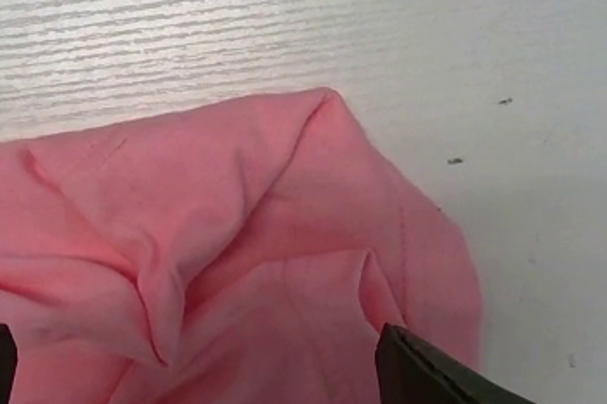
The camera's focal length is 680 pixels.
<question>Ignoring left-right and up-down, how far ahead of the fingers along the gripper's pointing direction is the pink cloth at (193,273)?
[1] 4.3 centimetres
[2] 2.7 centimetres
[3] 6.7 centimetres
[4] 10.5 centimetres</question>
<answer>[1] 4.3 centimetres</answer>
